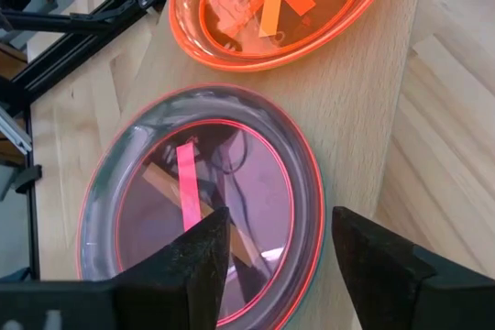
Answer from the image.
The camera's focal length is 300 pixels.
[INFO] the orange plate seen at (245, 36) from fingertips, gripper axes (centimetres; positive means right and down and forward): -1.8, -6.8, 12.8
